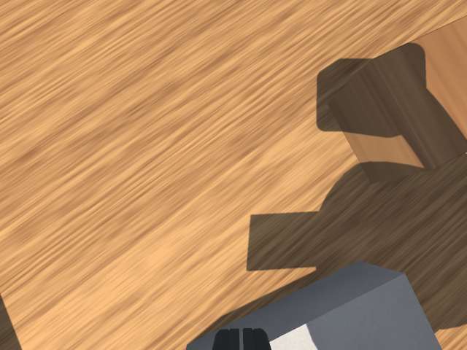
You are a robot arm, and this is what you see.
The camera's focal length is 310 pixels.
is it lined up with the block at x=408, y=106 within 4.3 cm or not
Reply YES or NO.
NO
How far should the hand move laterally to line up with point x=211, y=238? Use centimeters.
left by 1.2 cm
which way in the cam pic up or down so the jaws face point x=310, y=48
up
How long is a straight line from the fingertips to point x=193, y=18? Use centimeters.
about 14.6 cm
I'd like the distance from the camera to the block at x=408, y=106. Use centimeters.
about 11.2 cm
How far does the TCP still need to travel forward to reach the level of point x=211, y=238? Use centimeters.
about 6.9 cm
